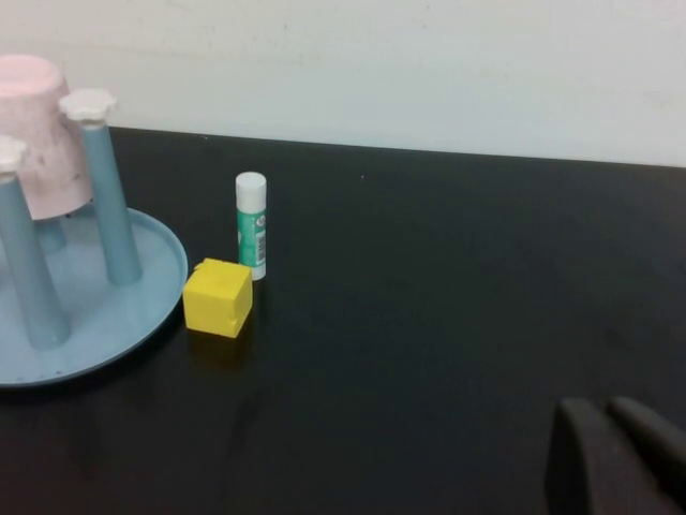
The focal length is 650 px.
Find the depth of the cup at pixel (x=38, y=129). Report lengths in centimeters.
Its depth is about 34.3 cm.
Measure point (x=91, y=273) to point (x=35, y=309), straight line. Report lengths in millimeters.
64 mm or so.
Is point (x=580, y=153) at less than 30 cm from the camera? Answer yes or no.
No.
